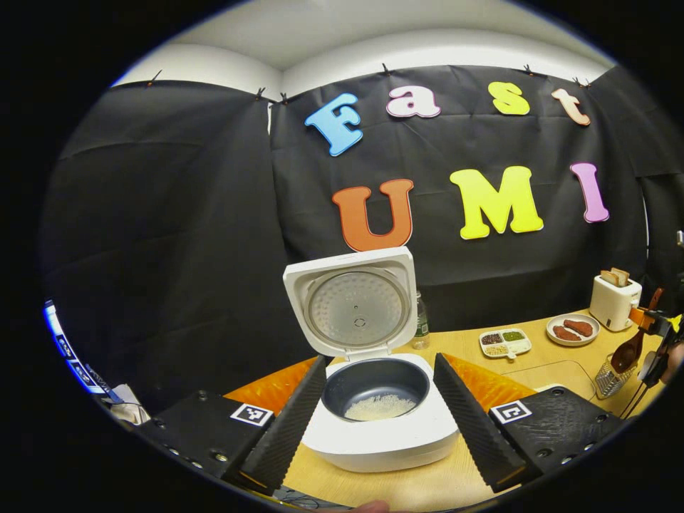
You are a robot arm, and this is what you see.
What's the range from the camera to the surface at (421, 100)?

It's about 665 mm away.

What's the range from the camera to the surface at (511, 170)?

It's about 577 mm away.

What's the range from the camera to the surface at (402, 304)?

It's about 384 mm away.

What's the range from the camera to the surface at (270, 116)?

It's about 885 mm away.

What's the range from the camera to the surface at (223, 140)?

It's about 697 mm away.

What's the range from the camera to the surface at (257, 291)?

It's about 798 mm away.

